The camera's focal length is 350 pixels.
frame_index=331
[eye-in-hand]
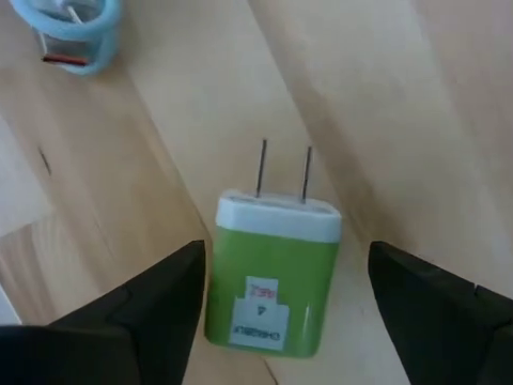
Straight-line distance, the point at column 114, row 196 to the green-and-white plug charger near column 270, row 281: 6.0 centimeters.
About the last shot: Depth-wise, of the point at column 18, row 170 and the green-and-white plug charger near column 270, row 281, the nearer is the green-and-white plug charger near column 270, row 281.
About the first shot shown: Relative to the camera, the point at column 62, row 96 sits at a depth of 11.1 centimeters.
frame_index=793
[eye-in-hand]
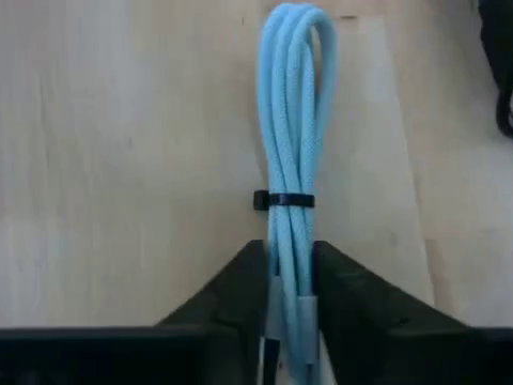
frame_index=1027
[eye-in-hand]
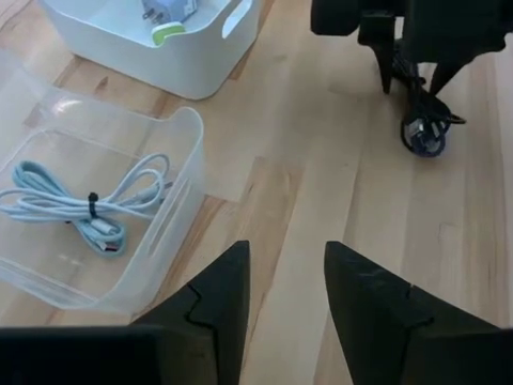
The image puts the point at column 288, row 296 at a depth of 25.5 centimeters.
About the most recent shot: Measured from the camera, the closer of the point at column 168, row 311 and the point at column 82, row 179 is the point at column 168, row 311.
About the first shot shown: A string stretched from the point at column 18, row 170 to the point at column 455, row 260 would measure 15.2 centimeters.
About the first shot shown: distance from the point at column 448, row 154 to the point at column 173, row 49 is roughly 9.8 centimeters
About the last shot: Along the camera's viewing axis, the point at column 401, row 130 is 31.6 centimeters out.
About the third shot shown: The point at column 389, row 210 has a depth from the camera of 28.8 centimeters.
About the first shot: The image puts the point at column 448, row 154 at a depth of 11.7 centimeters.
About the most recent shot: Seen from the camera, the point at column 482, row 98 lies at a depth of 34.7 centimeters.
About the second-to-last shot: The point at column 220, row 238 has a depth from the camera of 11.0 centimeters.
